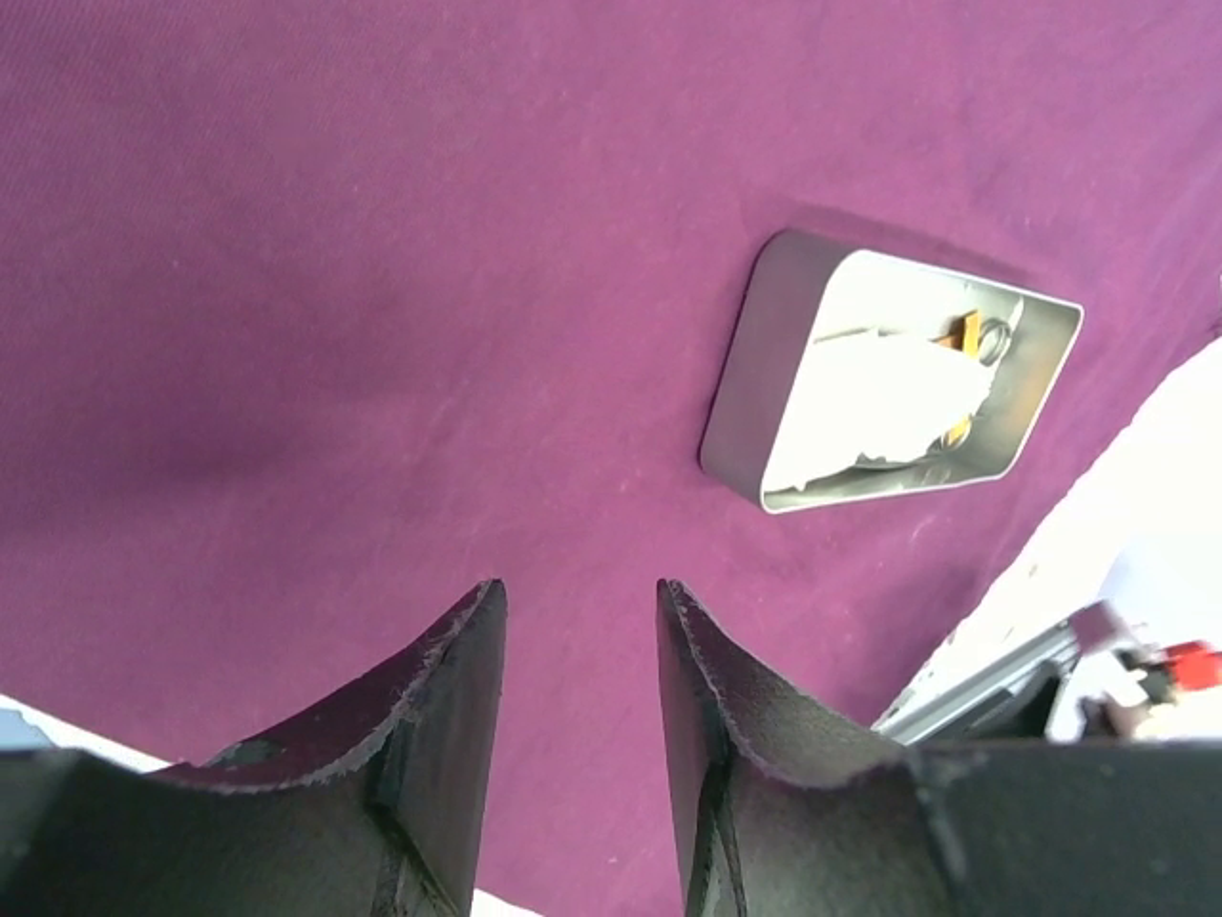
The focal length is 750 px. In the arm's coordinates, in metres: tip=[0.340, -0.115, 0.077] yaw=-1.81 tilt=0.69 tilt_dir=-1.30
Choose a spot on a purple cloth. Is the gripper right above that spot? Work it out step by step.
Purple cloth: at (371, 277)
Where the gripper would land: (445, 458)
Error right in the picture ~ -0.012 m
Error up in the picture ~ 0.050 m
Picture right, in the arm's axes = (cos(yaw), sin(yaw)) = (cos(-1.81), sin(-1.81)) = (-0.237, -0.972)
Picture up, in the arm's axes = (-sin(yaw), cos(yaw)) = (0.972, -0.237)
Move = error right * picture right + error up * picture up = -0.012 * (-0.237, -0.972) + 0.050 * (0.972, -0.237) = (0.051, 0.000) m
Goal = tip + move = (0.340, -0.115) + (0.051, 0.000) = (0.391, -0.115) m
Distance to move = sqrt(0.051**2 + 0.000**2) = 0.051 m
Lined up (within 0.02 m)? 0.051 >= 0.02, so no
